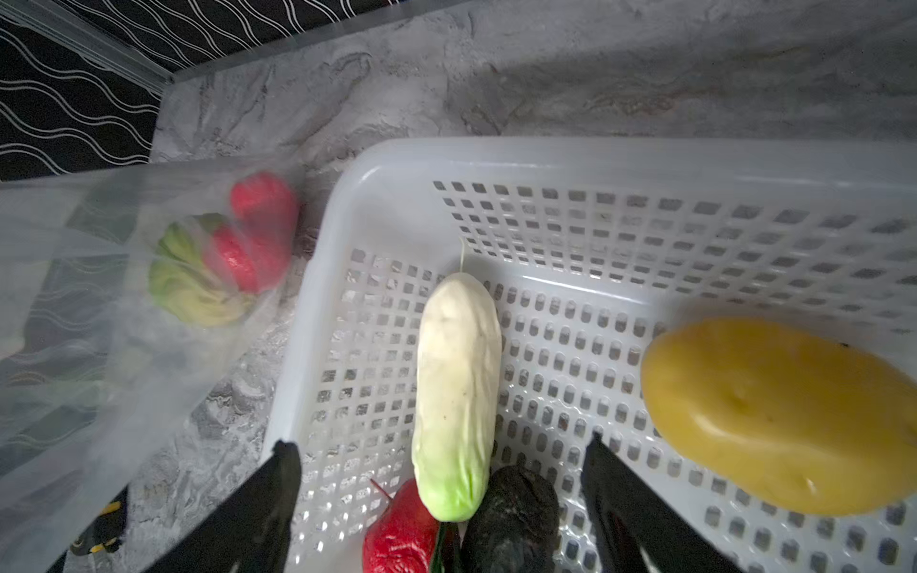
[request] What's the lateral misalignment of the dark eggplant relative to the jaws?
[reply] Just about 1.5in to the right.
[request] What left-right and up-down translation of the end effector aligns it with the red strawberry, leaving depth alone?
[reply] Just 0.8in to the left and 4.4in down.
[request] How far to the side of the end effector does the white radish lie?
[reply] 0.4in to the right, more or less.
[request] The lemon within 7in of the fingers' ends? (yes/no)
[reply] Yes
